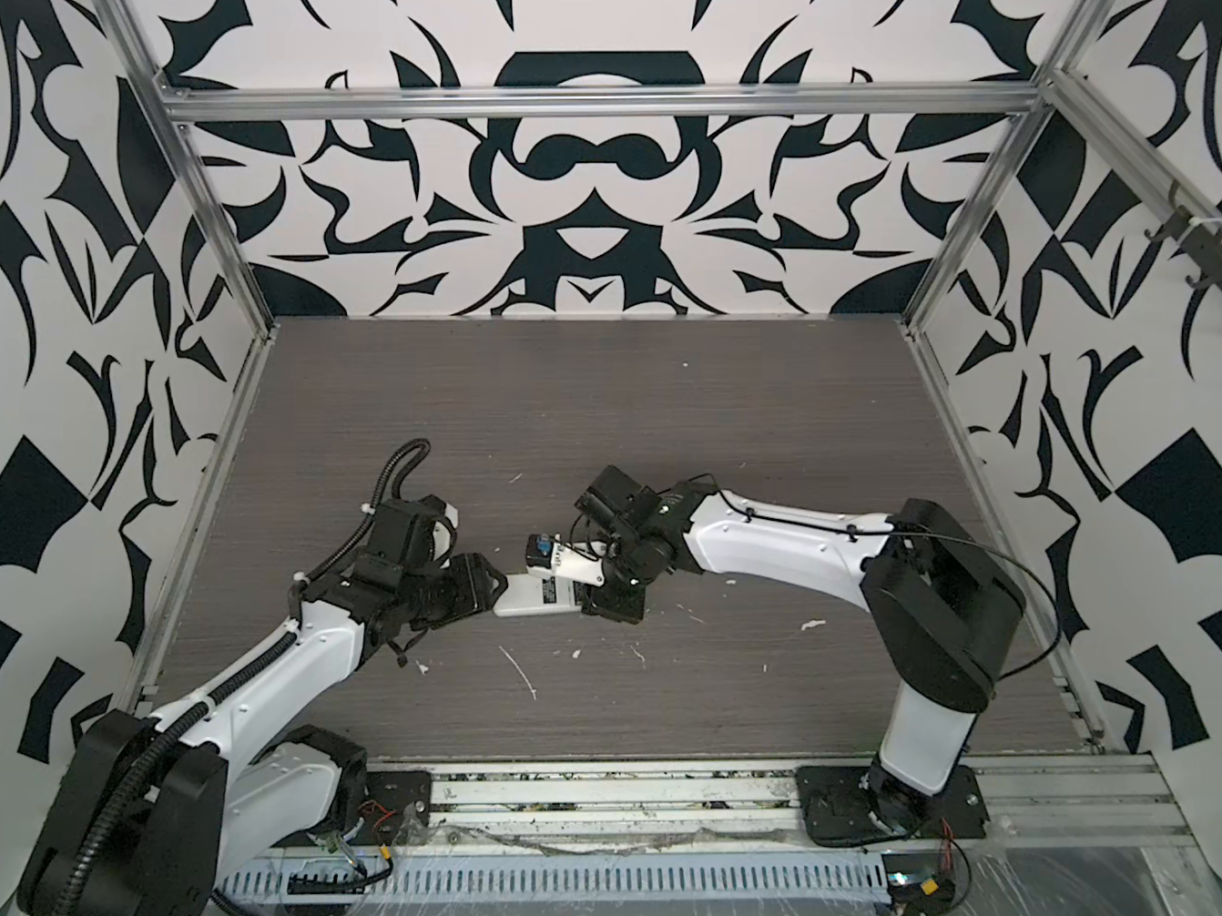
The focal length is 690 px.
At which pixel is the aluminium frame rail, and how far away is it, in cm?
(620, 104), 93.5 cm
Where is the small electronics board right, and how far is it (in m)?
(922, 887), 0.717 m
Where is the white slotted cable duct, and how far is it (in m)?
(826, 873), 0.723 m
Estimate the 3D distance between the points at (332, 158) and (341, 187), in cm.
5.5
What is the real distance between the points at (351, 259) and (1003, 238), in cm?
103.4
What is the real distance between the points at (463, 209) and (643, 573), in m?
0.653
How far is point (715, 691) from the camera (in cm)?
83.8
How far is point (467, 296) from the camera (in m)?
1.240
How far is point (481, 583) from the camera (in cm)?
78.4
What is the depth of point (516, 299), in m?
1.247
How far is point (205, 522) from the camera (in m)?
1.036
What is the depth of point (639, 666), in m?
0.856
